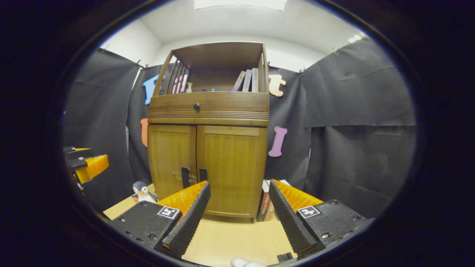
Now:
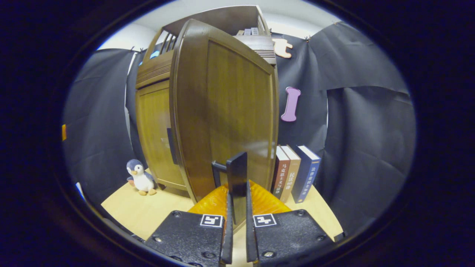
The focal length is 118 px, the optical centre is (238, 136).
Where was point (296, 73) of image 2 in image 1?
[285, 112]
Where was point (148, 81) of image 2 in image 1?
[162, 120]
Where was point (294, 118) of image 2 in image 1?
[279, 153]
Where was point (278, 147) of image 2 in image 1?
[264, 181]
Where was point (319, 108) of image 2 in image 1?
[303, 144]
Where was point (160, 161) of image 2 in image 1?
[168, 187]
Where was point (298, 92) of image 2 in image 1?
[285, 130]
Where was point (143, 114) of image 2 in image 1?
[156, 148]
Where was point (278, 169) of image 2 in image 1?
[263, 197]
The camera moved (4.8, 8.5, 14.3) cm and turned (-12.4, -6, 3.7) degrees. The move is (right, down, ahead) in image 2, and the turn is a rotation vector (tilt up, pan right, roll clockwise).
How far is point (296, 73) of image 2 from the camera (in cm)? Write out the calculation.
Match in image 1: (285, 112)
Lens distortion: too large to triangulate
Depth ~ 75.6 cm
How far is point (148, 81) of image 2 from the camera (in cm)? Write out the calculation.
Match in image 1: (162, 120)
Lens distortion: too large to triangulate
Depth ~ 30.9 cm
